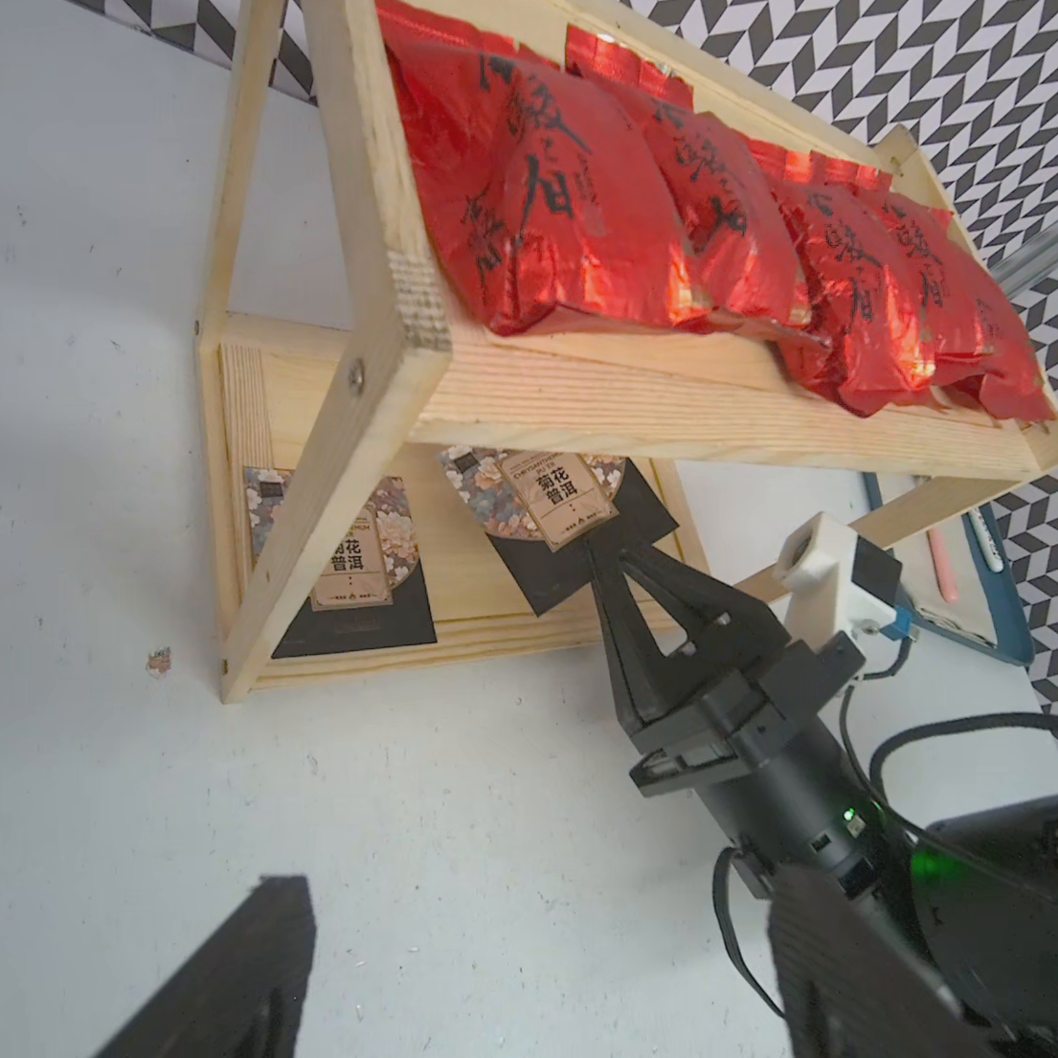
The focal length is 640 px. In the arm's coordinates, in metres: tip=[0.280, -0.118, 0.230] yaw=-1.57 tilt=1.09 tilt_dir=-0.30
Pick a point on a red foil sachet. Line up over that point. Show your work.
Red foil sachet: at (543, 193)
Spot straight below the gripper: (242, 919)
Offset right in the picture ≈ -0.009 m (as if seen from straight overhead; perspective puts the point's pixel right of the landing spot)
Offset up in the picture ≈ 0.111 m
Picture right, in the arm's axes = (cos(yaw), sin(yaw)) = (cos(-1.57), sin(-1.57)) = (0.001, -1.000)
Picture up, in the arm's axes = (-sin(yaw), cos(yaw)) = (1.000, 0.001)
Move = offset right × picture right + offset up × picture up = -0.009 × (0.001, -1.000) + 0.111 × (1.000, 0.001) = (0.111, 0.009) m
New position = tip + move = (0.280, -0.118) + (0.111, 0.009) = (0.391, -0.109) m
Distance to move = √(0.111² + 0.009²) = 0.111 m
Already lined up (within 0.02 m)? 0.111 ≥ 0.02, so no
